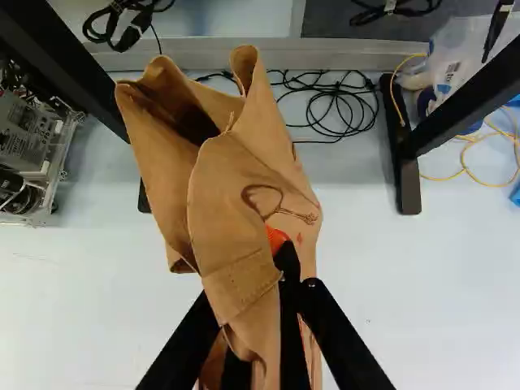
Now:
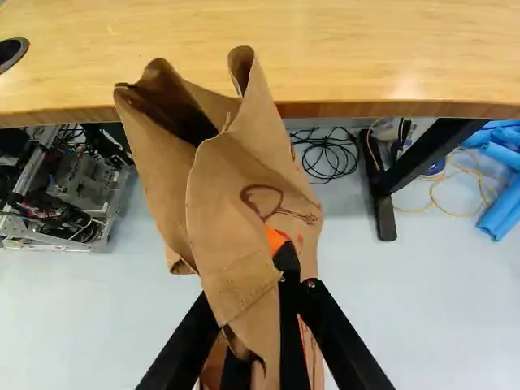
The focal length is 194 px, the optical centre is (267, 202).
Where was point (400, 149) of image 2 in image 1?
[433, 100]
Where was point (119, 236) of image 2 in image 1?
[67, 206]
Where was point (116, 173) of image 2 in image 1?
[59, 122]
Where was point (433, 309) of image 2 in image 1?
[456, 294]
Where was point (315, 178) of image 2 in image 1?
[322, 135]
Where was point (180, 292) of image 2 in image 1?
[151, 276]
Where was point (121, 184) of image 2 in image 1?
[66, 137]
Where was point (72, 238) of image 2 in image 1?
[3, 208]
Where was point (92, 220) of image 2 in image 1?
[26, 184]
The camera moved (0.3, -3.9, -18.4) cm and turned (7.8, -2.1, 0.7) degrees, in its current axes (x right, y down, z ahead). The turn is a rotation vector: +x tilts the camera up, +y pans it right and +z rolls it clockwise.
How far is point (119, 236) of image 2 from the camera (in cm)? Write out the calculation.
Same point in image 1: (67, 206)
Lens distortion: small
With the camera's turn undone = (67, 206) rotated by (-7.8, 2.1, -0.7) degrees = (79, 234)
Disparity in x = 79 - 119 = -40 px
Pixels from centre = 79 - 267 = -188 px
Depth = (focal length * move right - pixels from centre * move ahead) / disparity = (194 * 0.3 - (-188) * (-18.4)) / (-40) = (58.2 - 3459.2) / (-40) = -3401 / (-40) = 85.0 cm
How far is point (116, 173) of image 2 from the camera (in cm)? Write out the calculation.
Same point in image 1: (59, 122)
Lens distortion: too large to triangulate
Depth: about 86.8 cm
